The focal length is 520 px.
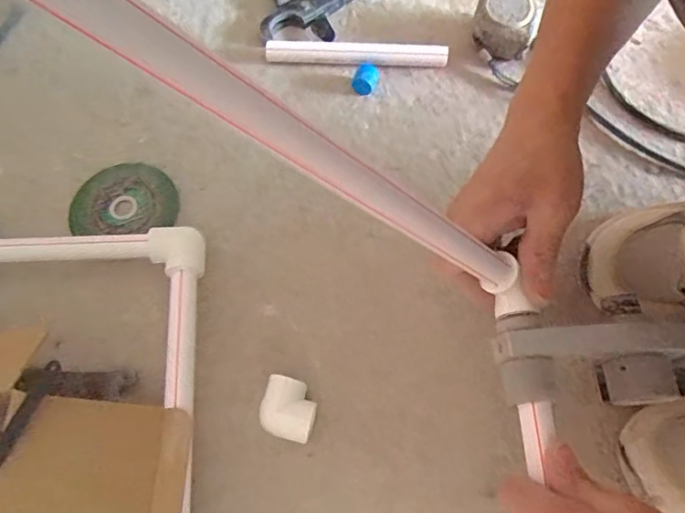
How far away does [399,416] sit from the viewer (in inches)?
16.17

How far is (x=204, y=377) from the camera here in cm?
41.6

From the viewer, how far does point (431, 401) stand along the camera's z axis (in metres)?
0.416

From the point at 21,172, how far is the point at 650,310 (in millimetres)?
549

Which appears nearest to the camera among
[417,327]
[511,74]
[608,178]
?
[417,327]

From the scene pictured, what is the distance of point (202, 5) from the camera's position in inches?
22.21

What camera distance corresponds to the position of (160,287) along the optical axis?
0.441 m

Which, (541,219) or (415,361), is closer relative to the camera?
(541,219)

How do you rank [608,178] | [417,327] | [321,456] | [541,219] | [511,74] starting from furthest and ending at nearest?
[511,74], [608,178], [417,327], [321,456], [541,219]

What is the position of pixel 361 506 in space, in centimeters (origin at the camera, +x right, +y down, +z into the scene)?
(1.4, 18.6, 38.7)

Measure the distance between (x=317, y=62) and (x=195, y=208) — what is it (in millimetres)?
202

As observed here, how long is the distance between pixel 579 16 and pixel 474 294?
0.199m

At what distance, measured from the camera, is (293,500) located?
0.388m

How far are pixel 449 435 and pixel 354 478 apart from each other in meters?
0.080

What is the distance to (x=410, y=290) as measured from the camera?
17.84 inches

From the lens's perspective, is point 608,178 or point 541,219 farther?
point 608,178

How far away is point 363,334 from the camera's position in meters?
0.437

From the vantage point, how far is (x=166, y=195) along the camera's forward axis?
46.9 cm

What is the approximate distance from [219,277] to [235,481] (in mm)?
163

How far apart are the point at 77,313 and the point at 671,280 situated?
18.71 inches

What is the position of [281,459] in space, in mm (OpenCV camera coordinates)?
(-47, 156, 398)

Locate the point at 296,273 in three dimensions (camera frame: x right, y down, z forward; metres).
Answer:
(-0.041, 0.015, 0.461)

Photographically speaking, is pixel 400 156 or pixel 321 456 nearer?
pixel 321 456
